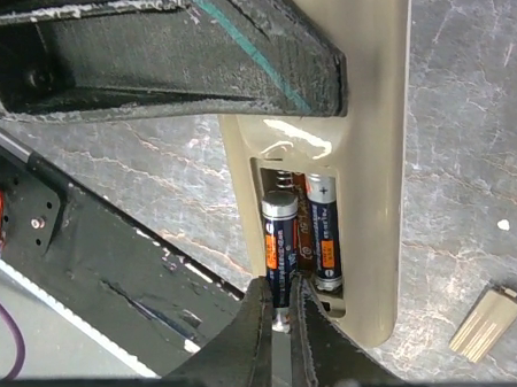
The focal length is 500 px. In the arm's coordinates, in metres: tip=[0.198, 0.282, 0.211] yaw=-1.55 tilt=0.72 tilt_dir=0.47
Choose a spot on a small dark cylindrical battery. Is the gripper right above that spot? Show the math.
Small dark cylindrical battery: pixel (322, 194)
Spot straight below the gripper: (393, 185)
Offset right in the picture ≈ 0.014 m (as if seen from straight overhead; perspective puts the point's pixel left of the landing spot)
Offset up in the picture ≈ 0.031 m
Picture right, in the arm's axes = (cos(yaw), sin(yaw)) = (cos(-1.55), sin(-1.55)) = (0.021, -1.000)
Picture up, in the arm's axes = (-sin(yaw), cos(yaw)) = (1.000, 0.021)
Move = offset right × picture right + offset up × picture up = 0.014 × (0.021, -1.000) + 0.031 × (1.000, 0.021) = (0.031, -0.013) m
Goal = tip + move = (0.198, 0.282) + (0.031, -0.013) = (0.229, 0.269) m
Distance to move = √(0.031² + (-0.013)²) = 0.034 m
Lined up (within 0.02 m)? 0.034 ≥ 0.02, so no
